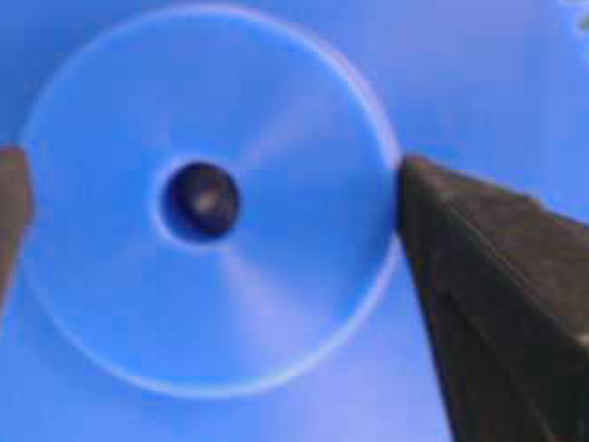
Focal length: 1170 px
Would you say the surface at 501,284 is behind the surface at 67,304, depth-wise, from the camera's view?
No.

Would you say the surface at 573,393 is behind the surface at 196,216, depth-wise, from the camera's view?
No.

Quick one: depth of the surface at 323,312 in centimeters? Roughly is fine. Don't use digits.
Seventeen centimetres.

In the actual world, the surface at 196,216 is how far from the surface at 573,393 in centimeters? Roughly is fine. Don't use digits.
Nine centimetres.

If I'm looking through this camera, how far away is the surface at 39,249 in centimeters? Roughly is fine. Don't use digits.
Seventeen centimetres.

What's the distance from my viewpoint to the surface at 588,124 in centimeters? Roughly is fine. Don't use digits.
Seventeen centimetres.

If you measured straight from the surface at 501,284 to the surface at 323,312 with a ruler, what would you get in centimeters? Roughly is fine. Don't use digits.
Five centimetres.

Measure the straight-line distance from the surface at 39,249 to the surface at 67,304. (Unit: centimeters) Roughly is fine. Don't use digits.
One centimetre.

